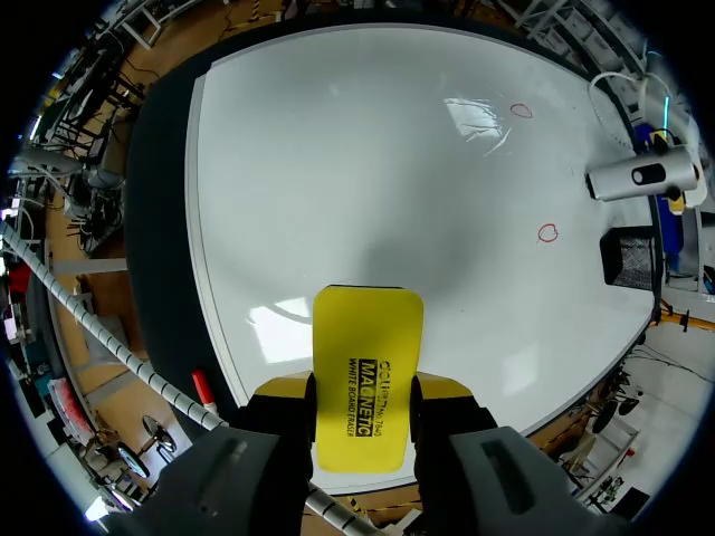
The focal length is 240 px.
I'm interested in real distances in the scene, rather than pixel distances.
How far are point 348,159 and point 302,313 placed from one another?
0.136 metres

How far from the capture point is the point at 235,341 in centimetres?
18.9

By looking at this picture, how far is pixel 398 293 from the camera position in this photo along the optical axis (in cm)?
9.6

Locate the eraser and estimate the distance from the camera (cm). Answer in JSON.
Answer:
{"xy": [366, 335], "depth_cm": 9.6}

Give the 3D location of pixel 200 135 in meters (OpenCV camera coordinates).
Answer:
(-0.175, -0.148, 0.174)

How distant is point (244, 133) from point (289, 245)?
126mm

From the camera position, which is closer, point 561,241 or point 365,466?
point 365,466

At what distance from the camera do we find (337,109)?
0.592 ft

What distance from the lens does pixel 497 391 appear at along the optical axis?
0.204 m

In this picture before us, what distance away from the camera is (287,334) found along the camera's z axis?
190mm

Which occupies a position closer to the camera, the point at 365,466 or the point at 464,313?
the point at 365,466

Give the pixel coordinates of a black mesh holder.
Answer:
[626, 255]

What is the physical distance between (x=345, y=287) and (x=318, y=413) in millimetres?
61

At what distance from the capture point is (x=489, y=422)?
0.061 m

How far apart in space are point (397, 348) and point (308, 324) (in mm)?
113

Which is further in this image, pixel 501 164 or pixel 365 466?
pixel 501 164

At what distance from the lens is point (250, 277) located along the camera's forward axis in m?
0.186

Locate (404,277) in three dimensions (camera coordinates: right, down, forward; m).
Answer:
(0.034, 0.003, 0.192)

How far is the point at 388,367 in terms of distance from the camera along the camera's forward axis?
95 millimetres
